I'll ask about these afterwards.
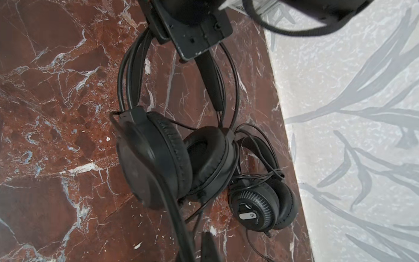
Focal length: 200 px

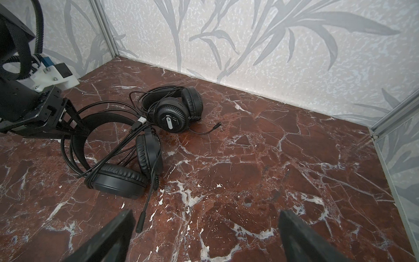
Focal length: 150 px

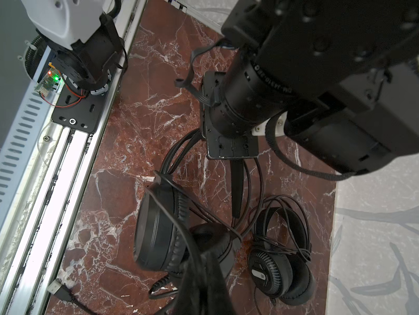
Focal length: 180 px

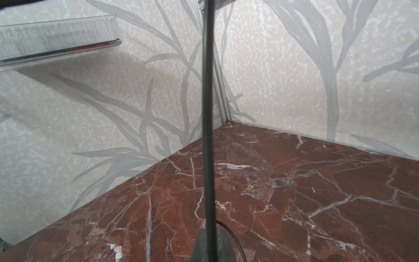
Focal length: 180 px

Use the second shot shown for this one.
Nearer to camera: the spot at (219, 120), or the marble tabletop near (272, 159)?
marble tabletop near (272, 159)

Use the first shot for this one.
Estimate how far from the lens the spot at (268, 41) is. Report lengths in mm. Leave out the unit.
757

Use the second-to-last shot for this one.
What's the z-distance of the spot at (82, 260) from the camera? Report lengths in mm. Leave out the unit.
310

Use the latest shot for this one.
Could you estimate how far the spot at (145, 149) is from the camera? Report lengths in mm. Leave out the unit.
628

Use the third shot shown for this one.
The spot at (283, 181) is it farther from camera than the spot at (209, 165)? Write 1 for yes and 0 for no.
1

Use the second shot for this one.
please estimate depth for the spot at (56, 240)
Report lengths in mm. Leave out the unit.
292

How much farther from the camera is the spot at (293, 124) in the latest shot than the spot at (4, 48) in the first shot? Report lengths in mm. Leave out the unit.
293

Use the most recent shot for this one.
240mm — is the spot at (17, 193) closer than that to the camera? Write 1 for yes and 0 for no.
0

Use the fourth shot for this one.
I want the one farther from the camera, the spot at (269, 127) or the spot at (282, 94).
spot at (269, 127)

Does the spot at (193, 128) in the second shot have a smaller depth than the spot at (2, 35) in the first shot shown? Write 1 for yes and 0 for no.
0

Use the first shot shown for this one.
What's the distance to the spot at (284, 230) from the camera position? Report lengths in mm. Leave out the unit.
580

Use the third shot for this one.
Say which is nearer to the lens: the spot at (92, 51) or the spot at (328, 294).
spot at (92, 51)

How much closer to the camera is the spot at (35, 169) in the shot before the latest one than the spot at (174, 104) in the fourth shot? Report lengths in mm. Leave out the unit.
369

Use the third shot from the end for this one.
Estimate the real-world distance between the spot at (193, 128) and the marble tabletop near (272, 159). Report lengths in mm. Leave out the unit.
250

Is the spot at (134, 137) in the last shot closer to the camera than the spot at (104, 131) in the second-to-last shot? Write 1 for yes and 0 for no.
0

